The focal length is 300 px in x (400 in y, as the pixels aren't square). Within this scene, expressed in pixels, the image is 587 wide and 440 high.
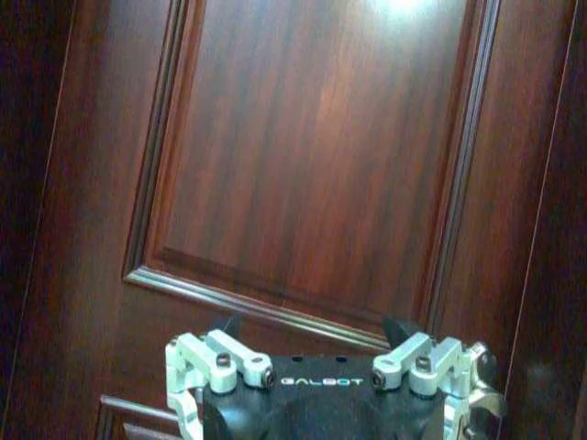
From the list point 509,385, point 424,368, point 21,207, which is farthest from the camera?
point 509,385

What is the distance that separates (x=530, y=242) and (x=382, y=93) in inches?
10.35

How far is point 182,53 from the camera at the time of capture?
1.265 feet

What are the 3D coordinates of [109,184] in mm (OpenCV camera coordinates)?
(-241, -37, 377)

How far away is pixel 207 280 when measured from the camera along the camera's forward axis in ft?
1.28

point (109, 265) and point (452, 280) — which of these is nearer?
point (109, 265)

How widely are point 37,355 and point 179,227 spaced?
20.9 centimetres

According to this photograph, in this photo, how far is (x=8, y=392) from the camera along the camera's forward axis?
36.4 cm

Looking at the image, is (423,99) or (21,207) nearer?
(21,207)

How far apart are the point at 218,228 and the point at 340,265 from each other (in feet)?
0.55

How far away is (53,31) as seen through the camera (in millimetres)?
341

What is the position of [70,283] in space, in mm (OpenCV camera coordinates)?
(-288, 57, 373)

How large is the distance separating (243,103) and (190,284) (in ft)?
0.63

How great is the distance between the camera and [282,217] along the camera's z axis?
398 mm

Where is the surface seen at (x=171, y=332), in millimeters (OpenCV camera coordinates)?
(-165, 106, 383)

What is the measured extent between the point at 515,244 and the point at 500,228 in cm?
2.8

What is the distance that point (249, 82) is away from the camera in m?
0.40

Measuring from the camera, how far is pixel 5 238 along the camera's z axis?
1.067 feet

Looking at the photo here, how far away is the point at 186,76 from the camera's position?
1.270 ft

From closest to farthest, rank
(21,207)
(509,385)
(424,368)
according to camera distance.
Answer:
(424,368) < (21,207) < (509,385)

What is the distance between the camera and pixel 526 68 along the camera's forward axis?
419 mm

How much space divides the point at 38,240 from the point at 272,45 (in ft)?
1.14
